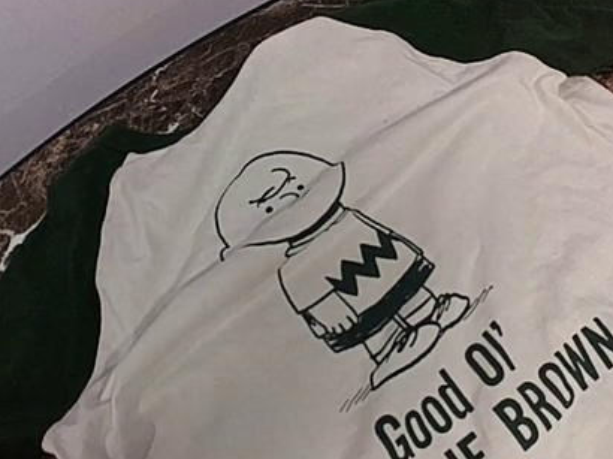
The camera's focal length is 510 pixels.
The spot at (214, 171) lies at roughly 360 millimetres from the camera.
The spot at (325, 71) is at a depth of 381 millimetres.
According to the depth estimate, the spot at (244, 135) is 372 millimetres from the camera.
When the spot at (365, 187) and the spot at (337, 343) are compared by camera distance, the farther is the spot at (365, 187).
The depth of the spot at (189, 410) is 283 millimetres.
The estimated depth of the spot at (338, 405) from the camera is 269 millimetres.
